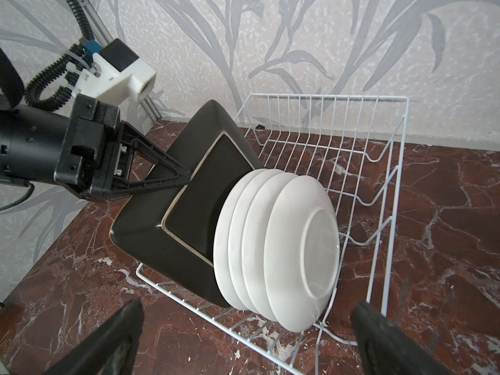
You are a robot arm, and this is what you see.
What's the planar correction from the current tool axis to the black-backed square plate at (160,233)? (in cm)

8.4 cm to the left / 4.8 cm down

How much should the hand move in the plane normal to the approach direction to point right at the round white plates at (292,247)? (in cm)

5.9 cm to the right / 8.0 cm down

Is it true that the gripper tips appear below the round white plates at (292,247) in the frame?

yes

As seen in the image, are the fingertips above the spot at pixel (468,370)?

yes

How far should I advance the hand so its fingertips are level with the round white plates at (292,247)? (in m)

0.129 m

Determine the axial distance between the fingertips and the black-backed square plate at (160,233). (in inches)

4.5 in

